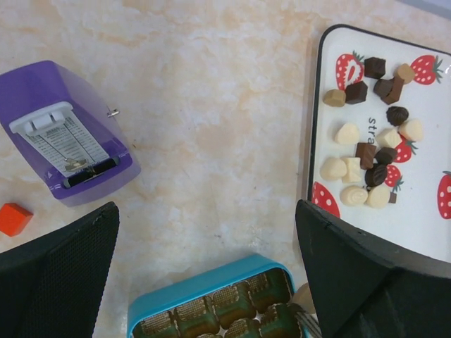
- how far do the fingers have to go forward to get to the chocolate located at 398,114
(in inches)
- about 10 in
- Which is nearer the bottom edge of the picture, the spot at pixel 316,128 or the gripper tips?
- the gripper tips
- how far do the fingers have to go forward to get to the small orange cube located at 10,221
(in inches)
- about 3 in
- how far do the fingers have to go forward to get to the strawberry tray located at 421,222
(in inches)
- about 6 in
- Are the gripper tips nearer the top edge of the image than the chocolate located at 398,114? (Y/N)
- N
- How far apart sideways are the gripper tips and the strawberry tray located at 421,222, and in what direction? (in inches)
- right by 12 in
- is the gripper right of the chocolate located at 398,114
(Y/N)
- N
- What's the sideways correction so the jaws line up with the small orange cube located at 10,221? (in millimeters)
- left by 198 mm
